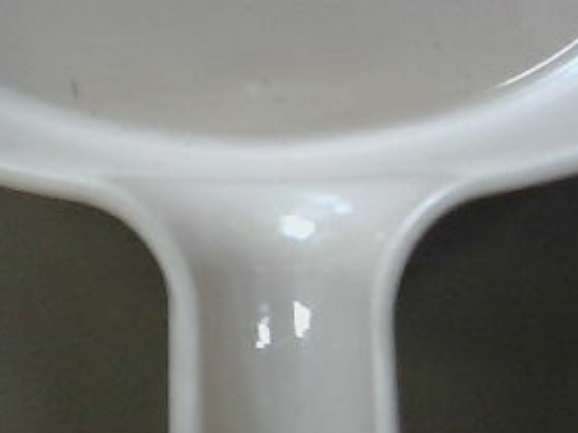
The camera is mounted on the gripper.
From where the picture was taken, the spot at pixel x=61, y=123 is about 19.4 centimetres away.
In camera coordinates, the spot at pixel x=512, y=394 has a depth of 22.1 centimetres.
Between the spot at pixel x=214, y=235 and the spot at pixel x=61, y=123, the distance is 5.8 centimetres.
The spot at pixel x=423, y=185 lies at roughly 17.0 centimetres from the camera.
